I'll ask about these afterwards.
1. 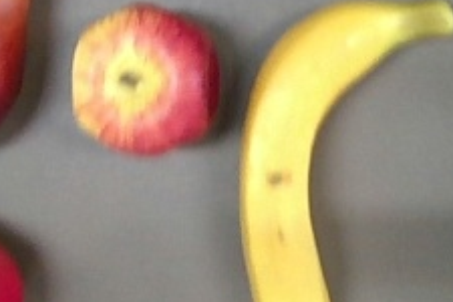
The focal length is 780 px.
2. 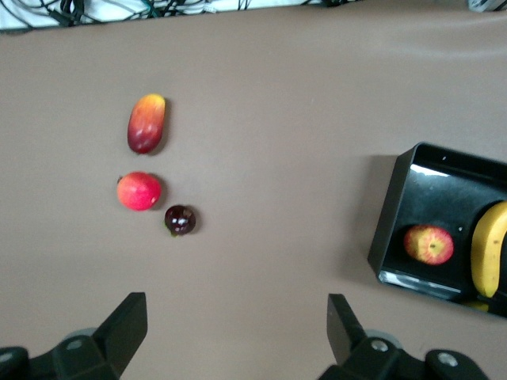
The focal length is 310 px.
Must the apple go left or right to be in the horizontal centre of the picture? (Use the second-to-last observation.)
right
